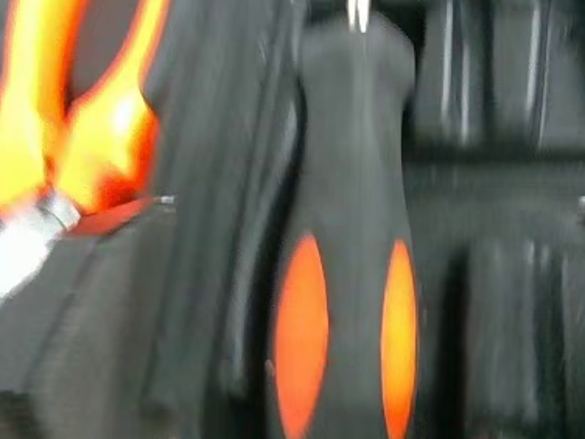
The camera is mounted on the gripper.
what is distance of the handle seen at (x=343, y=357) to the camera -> 9.5 cm
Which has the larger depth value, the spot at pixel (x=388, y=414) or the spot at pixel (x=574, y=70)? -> the spot at pixel (x=574, y=70)
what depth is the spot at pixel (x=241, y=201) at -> 11.2 cm
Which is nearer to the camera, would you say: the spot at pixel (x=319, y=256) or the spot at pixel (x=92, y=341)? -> the spot at pixel (x=92, y=341)
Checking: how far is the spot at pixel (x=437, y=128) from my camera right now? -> 12.0 cm
